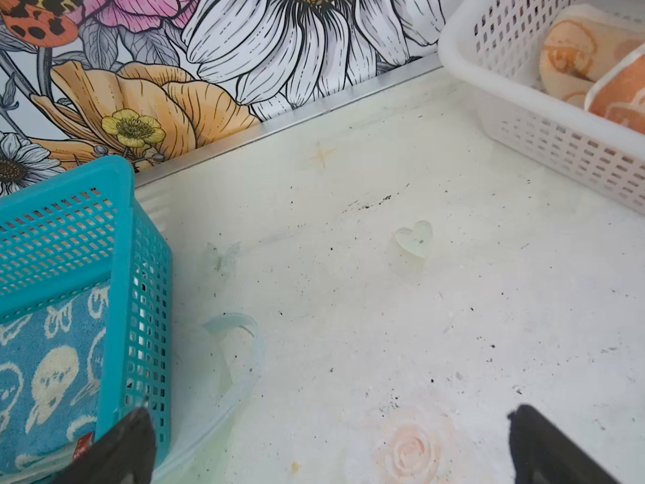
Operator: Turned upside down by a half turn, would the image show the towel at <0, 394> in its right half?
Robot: yes
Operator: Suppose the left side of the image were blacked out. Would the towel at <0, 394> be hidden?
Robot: yes
